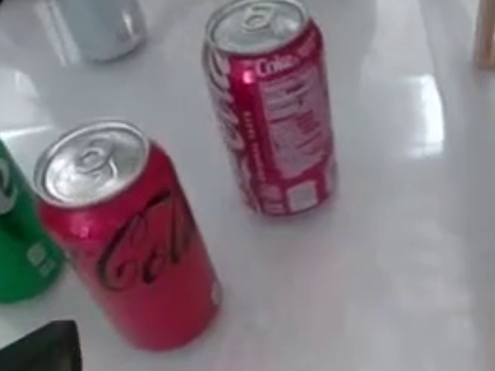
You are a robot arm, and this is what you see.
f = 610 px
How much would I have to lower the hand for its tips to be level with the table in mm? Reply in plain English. I'd estimate 196 mm.
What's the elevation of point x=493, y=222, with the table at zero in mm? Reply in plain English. It's 0 mm up.
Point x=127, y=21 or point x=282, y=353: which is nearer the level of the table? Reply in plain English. Point x=282, y=353 is lower.
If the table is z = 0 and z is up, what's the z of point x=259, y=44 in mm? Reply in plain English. It's 125 mm up.
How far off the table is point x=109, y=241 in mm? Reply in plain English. It's 104 mm up.
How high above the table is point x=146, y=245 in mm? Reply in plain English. It's 93 mm up.
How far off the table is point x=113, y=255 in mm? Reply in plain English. Its height is 95 mm.
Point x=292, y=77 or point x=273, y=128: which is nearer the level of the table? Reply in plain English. Point x=273, y=128 is lower.
